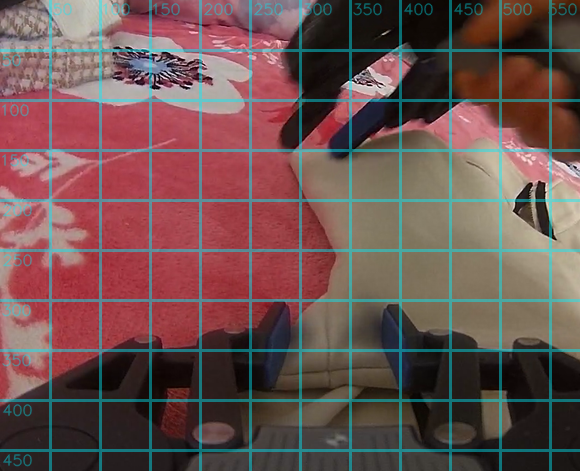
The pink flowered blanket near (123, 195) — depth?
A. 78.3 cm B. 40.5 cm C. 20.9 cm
C
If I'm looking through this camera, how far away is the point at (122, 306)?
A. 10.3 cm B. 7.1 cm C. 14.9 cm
C
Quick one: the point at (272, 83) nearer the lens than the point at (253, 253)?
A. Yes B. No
B
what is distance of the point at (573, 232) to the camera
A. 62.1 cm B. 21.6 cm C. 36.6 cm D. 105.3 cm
C
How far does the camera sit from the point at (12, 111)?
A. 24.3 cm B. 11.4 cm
A
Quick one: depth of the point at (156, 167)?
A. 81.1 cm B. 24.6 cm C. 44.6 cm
B
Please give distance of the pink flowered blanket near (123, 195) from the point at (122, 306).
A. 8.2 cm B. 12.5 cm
A
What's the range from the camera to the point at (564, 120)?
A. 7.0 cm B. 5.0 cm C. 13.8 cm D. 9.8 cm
C
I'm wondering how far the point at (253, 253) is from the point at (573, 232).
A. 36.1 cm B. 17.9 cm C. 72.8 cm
A
